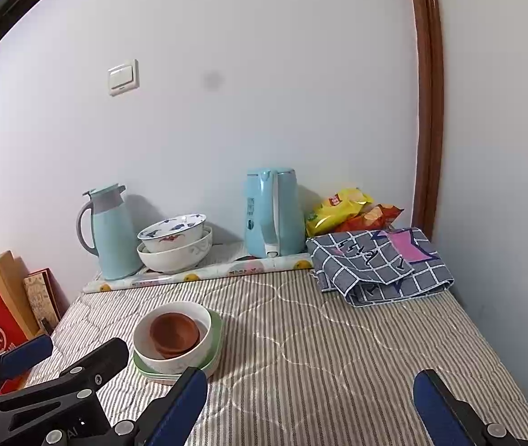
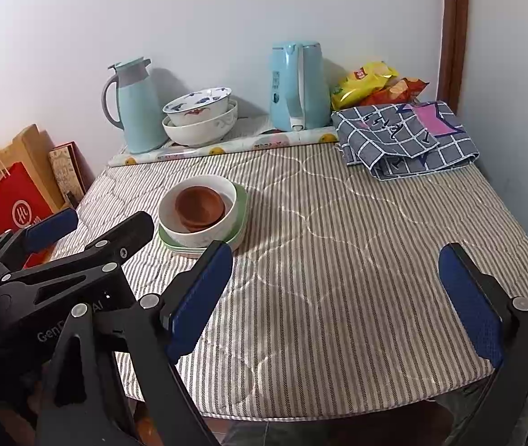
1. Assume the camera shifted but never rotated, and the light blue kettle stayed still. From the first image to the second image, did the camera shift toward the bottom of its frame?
Yes
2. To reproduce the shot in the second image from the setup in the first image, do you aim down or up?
Down
